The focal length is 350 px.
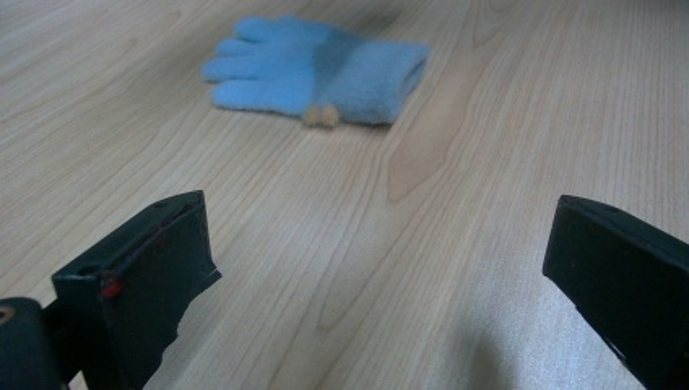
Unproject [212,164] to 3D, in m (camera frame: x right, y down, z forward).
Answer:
(-0.064, -0.015, 0.169)

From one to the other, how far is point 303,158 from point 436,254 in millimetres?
76

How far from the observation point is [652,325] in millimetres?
65

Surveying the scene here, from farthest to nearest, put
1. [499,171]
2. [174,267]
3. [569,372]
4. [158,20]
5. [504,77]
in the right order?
[158,20] → [504,77] → [499,171] → [569,372] → [174,267]

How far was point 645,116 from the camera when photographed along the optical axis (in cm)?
16.8

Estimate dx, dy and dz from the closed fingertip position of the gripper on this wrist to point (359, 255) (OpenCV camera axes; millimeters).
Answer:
(-4, 16, 21)

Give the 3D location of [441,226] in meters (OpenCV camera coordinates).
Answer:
(0.038, 0.012, 0.139)

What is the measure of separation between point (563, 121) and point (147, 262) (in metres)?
0.184

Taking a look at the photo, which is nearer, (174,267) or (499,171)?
(174,267)

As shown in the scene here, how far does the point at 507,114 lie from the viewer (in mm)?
175

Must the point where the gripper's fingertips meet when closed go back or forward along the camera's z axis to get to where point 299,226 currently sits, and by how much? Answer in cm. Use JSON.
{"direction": "forward", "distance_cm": 3.1}

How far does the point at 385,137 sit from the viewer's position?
6.76 inches

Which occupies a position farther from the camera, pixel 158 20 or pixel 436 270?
pixel 158 20

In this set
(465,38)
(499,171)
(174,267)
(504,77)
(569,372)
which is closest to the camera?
(174,267)

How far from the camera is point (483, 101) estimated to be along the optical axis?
183 millimetres

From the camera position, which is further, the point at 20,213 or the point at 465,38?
the point at 465,38

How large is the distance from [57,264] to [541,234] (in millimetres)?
192

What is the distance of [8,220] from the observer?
0.158 meters

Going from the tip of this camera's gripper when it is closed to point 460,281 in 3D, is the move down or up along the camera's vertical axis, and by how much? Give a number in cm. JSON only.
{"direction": "down", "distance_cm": 2.3}

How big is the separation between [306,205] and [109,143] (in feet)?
0.385

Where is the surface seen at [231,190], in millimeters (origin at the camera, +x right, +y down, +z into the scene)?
(-51, -2, 158)

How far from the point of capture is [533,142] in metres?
0.163

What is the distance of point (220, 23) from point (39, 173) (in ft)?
0.502

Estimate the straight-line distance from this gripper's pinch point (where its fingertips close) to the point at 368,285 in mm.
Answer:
28

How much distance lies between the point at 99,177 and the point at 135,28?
0.506 feet

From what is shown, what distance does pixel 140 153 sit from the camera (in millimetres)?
178

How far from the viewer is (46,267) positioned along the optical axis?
0.142 m
